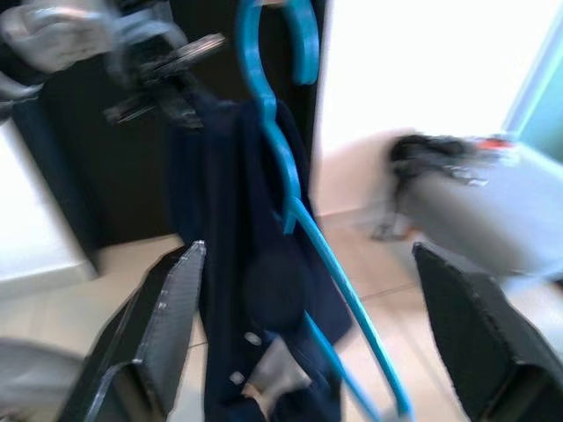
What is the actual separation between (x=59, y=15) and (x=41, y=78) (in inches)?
2.97

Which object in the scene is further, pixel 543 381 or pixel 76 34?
pixel 76 34

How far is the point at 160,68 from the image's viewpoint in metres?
0.30

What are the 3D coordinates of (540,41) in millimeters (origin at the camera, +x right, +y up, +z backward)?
(768, 483, -1051)

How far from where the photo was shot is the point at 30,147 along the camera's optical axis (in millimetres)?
851

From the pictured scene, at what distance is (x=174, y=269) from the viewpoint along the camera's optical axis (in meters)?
0.09

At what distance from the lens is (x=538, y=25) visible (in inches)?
40.36

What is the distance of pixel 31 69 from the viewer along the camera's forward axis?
31.8cm

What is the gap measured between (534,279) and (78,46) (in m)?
1.00

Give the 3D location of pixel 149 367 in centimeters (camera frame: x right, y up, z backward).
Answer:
(-2.5, -3.1, -6.8)

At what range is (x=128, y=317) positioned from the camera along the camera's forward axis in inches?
2.92

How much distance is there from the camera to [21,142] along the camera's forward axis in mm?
863

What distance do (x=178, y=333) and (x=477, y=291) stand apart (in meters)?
0.07

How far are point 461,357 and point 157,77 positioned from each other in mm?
302

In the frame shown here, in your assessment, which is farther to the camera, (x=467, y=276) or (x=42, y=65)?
(x=42, y=65)

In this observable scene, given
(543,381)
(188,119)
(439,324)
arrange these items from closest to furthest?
(543,381)
(439,324)
(188,119)

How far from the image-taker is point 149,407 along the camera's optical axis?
0.07m

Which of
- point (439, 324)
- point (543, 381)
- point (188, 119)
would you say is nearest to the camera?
point (543, 381)

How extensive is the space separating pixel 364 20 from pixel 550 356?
39.33 inches

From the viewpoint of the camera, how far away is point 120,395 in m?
0.07

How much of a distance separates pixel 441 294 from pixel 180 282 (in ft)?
0.22

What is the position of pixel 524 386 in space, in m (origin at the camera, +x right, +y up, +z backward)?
(0.047, -0.034, -0.068)
